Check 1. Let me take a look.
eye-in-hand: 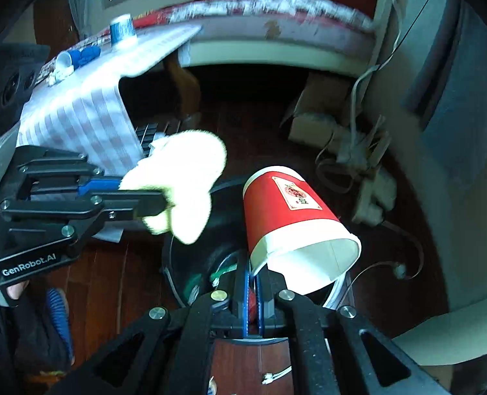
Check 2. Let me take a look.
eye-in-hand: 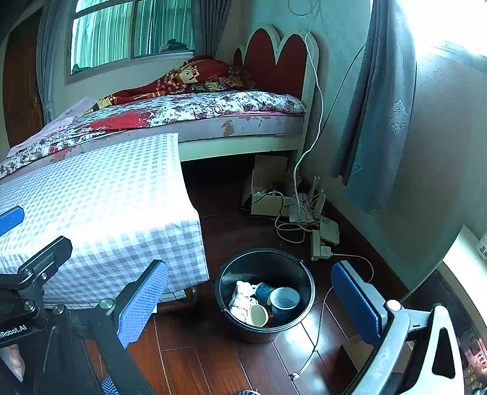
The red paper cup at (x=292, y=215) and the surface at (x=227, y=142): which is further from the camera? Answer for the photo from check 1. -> The surface at (x=227, y=142) is deeper.
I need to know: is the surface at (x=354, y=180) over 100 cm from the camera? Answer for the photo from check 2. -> No.
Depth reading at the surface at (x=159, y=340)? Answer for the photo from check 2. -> It's 47.6 cm away.
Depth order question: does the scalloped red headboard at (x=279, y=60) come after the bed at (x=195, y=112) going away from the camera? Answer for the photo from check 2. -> Yes.
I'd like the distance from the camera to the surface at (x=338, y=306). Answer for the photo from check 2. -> Maybe 59.5 cm.
